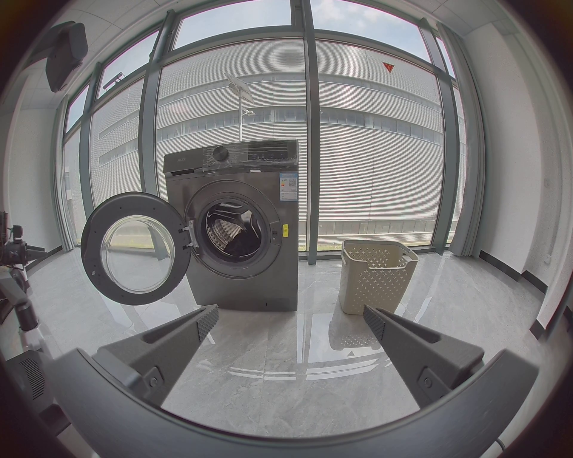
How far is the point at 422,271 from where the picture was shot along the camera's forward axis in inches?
40.63

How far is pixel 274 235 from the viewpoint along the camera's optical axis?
647 millimetres

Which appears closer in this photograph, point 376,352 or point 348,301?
point 376,352

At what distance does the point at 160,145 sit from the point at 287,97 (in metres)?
1.221

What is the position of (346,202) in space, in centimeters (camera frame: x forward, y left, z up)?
(123.1, -49.2, 21.5)

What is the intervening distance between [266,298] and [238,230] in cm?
37.0

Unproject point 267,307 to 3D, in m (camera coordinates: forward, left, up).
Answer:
(0.770, 0.100, -0.419)

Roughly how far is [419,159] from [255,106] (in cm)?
151.8

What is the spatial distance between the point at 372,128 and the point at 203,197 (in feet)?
4.287

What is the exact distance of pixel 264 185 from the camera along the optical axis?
1.892 ft

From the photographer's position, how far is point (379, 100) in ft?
3.078

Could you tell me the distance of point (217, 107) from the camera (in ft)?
3.344

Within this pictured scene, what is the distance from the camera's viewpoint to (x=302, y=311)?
797mm

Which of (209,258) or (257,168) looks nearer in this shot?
(257,168)

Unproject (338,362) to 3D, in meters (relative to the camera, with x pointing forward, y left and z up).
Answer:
(0.500, -0.215, -0.553)

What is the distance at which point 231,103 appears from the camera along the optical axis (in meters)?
1.012

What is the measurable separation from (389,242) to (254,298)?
82.9cm

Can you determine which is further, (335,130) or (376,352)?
(335,130)

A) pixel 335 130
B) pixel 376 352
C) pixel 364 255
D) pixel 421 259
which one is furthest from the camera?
pixel 421 259

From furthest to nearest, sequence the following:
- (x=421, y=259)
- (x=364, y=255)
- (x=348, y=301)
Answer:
(x=421, y=259) > (x=364, y=255) > (x=348, y=301)

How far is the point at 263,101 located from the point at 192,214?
1.052m

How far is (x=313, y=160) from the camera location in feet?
3.353

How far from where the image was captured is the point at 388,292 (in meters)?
0.662
